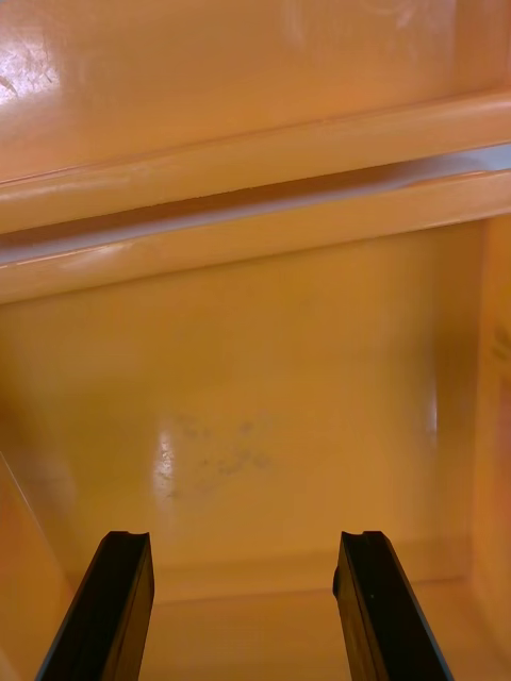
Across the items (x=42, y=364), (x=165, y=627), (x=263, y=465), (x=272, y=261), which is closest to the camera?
(x=272, y=261)

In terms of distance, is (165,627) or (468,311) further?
(165,627)

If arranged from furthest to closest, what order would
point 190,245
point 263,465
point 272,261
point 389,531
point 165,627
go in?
point 165,627, point 389,531, point 263,465, point 272,261, point 190,245

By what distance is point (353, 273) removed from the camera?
0.717ft

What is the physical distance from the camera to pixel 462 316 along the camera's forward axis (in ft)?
0.74

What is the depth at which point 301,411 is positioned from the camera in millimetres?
253

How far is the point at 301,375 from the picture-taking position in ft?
0.80

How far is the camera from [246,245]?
0.16m

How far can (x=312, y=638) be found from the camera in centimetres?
29.1

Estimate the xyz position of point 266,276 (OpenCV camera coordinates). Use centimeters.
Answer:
(1.1, -3.4, 22.1)

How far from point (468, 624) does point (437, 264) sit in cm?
24.5

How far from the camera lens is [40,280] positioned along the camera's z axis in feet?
0.54

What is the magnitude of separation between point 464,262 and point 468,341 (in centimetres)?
4.5

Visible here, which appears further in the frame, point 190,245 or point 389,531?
point 389,531

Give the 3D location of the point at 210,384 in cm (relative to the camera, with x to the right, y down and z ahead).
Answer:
(-2.1, 2.6, 24.7)

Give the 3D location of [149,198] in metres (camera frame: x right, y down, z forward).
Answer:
(-0.034, -0.050, 0.146)

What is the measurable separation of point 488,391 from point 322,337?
0.320 feet

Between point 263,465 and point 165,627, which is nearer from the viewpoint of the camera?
point 263,465

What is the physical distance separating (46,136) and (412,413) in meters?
0.24

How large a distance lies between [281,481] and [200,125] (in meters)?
0.21

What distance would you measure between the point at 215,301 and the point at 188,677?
0.854 ft

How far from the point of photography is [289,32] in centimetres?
17.7

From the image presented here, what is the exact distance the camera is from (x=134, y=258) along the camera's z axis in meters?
0.16
